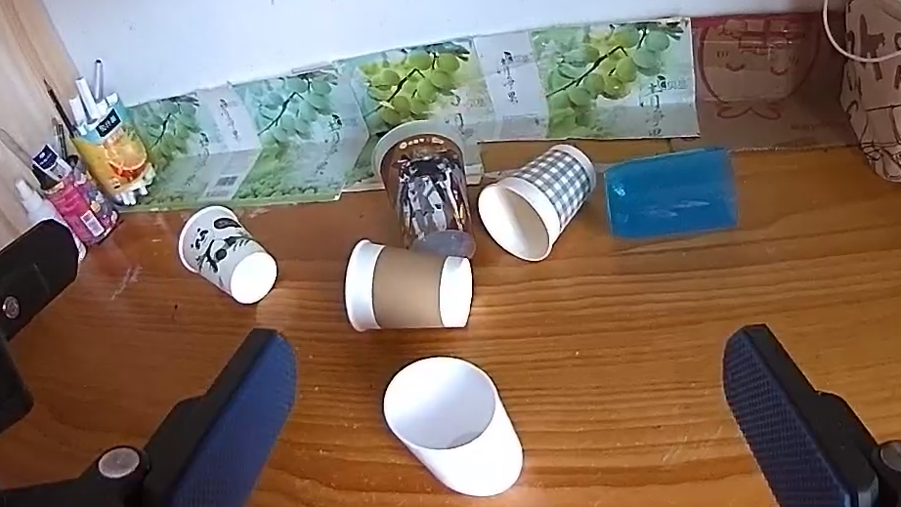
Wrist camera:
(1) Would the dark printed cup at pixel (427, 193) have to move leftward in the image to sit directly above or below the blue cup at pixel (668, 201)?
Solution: no
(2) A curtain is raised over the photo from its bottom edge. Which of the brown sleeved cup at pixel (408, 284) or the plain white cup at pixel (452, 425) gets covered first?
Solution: the plain white cup
